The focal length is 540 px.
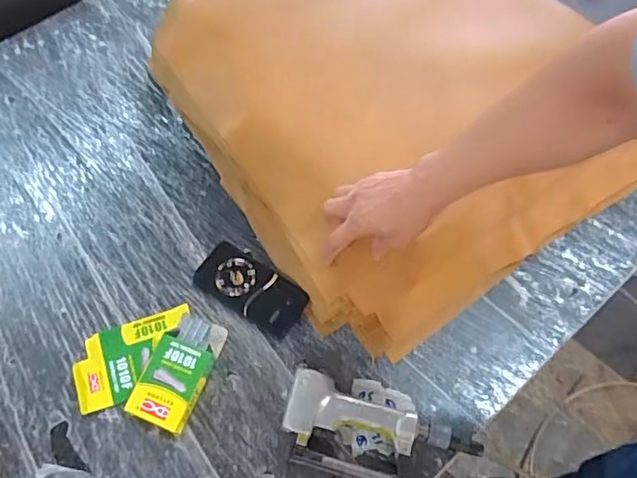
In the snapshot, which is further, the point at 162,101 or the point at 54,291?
the point at 162,101

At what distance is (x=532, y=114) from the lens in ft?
1.477

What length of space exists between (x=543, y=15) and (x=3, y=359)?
96.2cm

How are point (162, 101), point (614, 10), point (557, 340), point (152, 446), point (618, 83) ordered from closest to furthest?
point (618, 83), point (152, 446), point (557, 340), point (162, 101), point (614, 10)

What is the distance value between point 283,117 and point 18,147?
0.475m

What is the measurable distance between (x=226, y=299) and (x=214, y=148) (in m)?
0.240

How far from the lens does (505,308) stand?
0.784 m

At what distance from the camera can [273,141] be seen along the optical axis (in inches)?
29.56

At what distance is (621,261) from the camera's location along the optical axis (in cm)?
82.6

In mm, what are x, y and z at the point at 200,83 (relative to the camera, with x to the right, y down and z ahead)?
(-189, -247, 858)

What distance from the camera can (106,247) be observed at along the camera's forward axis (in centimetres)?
82.0

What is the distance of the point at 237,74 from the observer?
838 mm

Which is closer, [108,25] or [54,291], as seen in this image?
[54,291]

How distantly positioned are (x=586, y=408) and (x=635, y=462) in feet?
1.877

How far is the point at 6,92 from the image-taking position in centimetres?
94.8

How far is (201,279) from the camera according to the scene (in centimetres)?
79.1

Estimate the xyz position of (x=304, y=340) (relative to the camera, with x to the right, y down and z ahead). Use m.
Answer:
(-0.020, 0.145, 0.760)

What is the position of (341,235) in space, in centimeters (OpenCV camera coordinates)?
(2.7, -0.4, 64.0)

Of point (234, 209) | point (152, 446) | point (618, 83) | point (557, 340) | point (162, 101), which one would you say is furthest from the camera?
point (162, 101)

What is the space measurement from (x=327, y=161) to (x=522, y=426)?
79.1 centimetres

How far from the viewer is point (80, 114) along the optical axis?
0.937 m

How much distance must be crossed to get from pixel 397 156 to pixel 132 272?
1.417ft

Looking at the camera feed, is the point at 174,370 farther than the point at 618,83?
Yes
